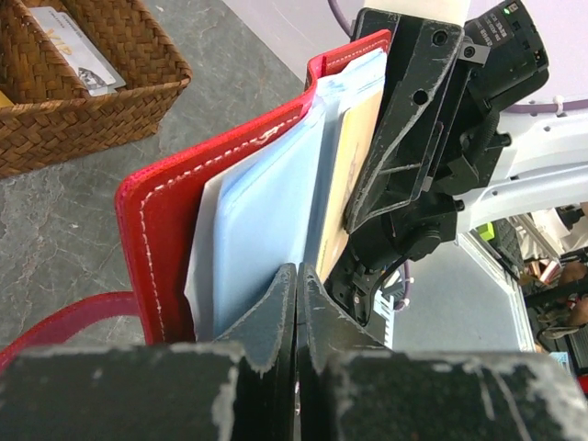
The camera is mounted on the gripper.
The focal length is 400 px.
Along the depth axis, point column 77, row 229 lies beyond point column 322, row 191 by 151 mm.
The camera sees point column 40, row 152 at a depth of 276 mm.
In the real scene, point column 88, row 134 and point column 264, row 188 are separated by 246 mm, point to point.
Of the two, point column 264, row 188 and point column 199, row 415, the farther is point column 264, row 188.
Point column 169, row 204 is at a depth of 89 mm.
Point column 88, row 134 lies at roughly 297 mm from the camera.
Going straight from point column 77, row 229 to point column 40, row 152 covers 60 mm.
